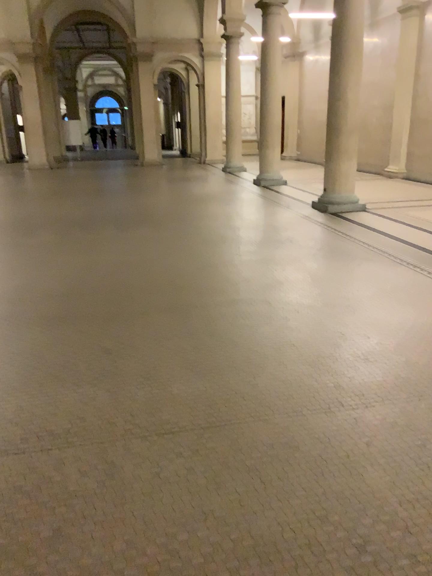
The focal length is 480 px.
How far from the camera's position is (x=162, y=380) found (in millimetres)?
2906

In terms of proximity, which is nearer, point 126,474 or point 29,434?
point 126,474

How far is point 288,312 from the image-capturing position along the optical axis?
12.8ft

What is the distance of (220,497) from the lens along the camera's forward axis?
1982 mm

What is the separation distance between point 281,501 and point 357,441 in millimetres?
568

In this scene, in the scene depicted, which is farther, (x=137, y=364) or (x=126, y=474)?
(x=137, y=364)

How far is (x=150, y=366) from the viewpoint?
3074 millimetres

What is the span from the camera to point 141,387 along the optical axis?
9.30 feet

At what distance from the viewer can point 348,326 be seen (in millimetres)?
3619

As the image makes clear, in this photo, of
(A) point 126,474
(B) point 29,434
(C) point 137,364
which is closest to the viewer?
(A) point 126,474

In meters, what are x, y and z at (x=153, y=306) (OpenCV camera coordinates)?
(-0.53, 0.21, 4.11)

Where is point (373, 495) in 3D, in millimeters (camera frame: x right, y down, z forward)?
(654, 881, 1972)

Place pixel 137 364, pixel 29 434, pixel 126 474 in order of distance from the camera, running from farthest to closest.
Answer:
pixel 137 364, pixel 29 434, pixel 126 474

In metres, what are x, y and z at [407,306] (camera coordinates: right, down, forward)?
(1.61, 0.20, 4.00)

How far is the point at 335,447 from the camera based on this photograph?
227cm

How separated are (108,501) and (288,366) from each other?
4.74 feet

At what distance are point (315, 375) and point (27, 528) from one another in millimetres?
1753

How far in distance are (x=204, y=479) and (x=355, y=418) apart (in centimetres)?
89

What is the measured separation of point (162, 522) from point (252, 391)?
1.04 meters

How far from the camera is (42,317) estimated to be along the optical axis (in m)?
3.92

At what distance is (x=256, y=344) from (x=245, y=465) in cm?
127

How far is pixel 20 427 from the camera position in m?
2.46
